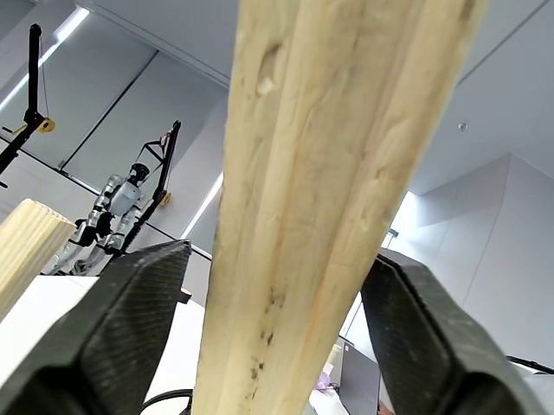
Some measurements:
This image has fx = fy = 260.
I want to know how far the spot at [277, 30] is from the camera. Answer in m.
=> 0.051
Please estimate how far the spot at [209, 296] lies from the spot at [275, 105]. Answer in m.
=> 0.055
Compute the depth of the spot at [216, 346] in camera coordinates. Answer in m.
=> 0.082
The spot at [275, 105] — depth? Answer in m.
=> 0.056
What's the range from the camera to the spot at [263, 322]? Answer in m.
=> 0.077
